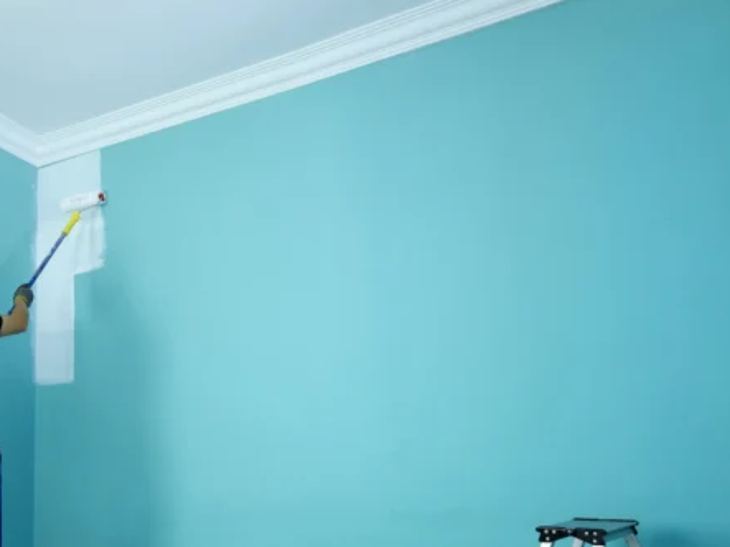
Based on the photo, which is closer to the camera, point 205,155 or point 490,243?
point 490,243

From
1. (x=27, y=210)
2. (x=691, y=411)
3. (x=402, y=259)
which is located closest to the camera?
(x=691, y=411)

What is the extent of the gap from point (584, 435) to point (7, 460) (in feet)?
8.19

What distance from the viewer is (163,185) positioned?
338 cm

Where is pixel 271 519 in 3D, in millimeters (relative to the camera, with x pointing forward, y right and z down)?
(2832, -395, 1031)

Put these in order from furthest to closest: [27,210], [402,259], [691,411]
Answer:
1. [27,210]
2. [402,259]
3. [691,411]

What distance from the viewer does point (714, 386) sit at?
248 cm

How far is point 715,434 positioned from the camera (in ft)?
8.03

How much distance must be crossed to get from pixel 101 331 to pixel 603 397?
7.20ft

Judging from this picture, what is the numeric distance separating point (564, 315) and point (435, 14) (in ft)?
4.28

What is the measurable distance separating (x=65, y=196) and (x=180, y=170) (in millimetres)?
682

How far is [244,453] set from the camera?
9.65 feet

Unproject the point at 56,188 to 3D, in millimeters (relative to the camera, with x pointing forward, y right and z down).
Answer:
(3578, -1623, -448)

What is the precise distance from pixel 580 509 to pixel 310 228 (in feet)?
4.95

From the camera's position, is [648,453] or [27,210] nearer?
[648,453]

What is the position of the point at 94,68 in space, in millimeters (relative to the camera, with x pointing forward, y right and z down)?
(3134, -1214, -904)

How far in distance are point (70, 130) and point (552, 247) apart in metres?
2.41

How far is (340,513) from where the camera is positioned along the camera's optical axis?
2.76 metres

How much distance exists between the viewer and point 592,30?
9.57 feet

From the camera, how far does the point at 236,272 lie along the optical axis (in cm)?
316

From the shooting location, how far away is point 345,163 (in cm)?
311

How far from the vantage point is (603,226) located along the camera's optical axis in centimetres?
272

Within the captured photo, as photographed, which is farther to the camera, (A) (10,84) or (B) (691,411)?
(A) (10,84)
